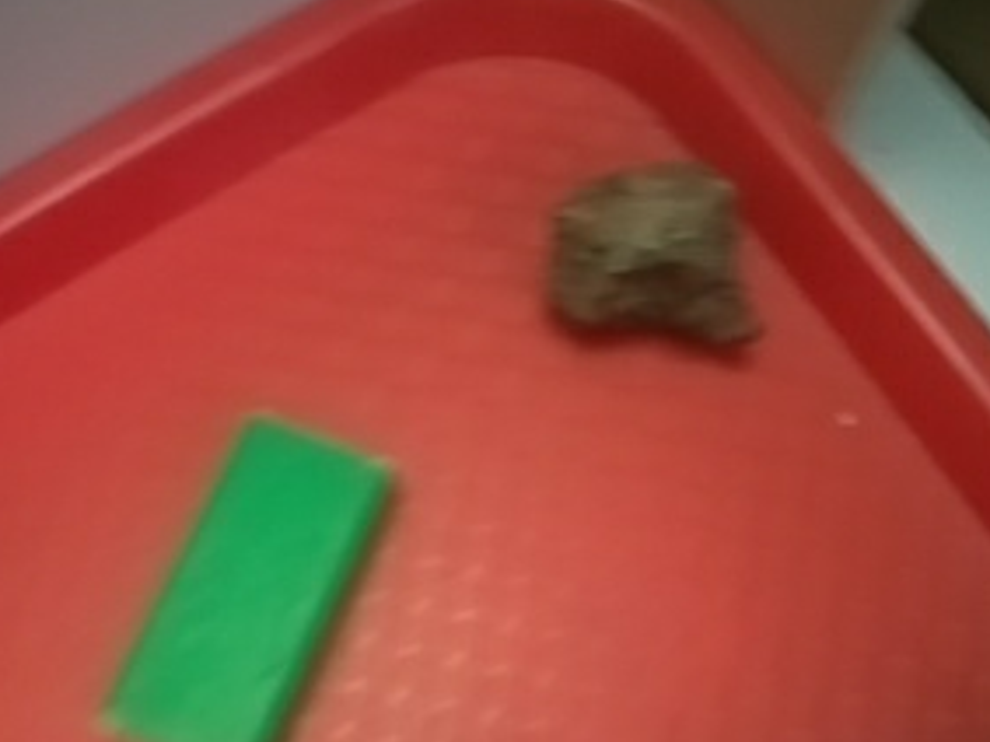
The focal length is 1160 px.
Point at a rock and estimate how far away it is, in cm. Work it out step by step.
Pixel: (648, 260)
Edge pixels: (547, 257), (739, 257)
Apparent size = 739 - 547 = 192 px
Real size ≈ 3.4 cm
Distance = focal length × real size / apparent size = 1160 × 3.4 / 192 = 20.5 cm
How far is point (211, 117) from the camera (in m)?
0.22
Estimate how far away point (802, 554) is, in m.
0.21
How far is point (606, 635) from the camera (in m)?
0.21
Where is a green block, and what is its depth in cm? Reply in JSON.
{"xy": [246, 600], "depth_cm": 19.9}
